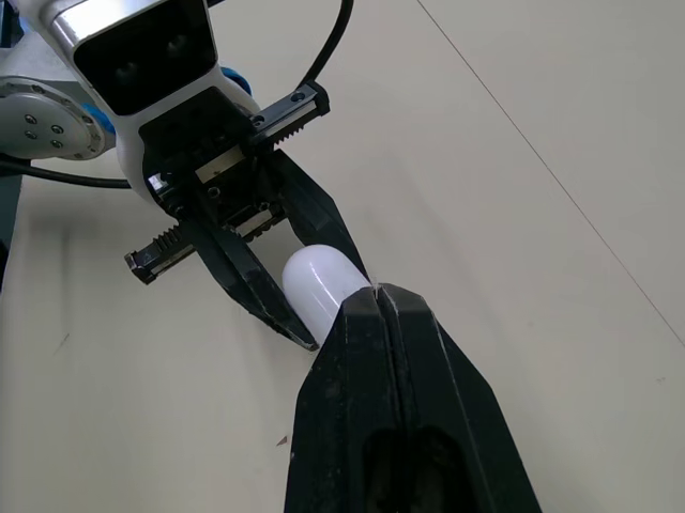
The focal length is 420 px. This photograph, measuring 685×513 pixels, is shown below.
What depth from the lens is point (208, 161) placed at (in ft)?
0.52

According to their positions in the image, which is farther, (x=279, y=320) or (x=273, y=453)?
(x=273, y=453)

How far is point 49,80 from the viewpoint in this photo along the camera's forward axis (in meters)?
0.21

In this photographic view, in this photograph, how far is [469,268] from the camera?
0.888ft

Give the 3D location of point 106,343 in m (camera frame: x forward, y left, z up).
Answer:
(0.264, 0.144, -0.055)

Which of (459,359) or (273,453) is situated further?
(273,453)

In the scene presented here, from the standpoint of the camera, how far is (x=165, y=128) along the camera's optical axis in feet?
0.49

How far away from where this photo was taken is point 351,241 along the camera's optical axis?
15.7cm

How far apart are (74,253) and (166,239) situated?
0.18m

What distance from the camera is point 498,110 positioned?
349 millimetres

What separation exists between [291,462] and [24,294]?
1.003ft

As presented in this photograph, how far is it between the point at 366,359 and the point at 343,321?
1.0cm

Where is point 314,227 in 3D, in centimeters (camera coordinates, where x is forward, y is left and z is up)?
(15.9, 0.9, 1.1)

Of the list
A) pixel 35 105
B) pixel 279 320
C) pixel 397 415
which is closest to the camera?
pixel 397 415

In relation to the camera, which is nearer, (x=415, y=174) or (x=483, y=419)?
(x=483, y=419)

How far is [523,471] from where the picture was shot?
0.06 metres

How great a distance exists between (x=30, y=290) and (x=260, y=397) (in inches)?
7.09

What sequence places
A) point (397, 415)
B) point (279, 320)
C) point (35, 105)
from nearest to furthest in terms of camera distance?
point (397, 415) → point (279, 320) → point (35, 105)

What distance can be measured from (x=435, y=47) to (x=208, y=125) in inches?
12.40

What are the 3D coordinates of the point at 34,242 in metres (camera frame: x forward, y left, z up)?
(0.303, 0.217, 0.010)

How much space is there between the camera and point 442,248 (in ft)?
0.92

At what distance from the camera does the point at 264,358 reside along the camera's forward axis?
248mm
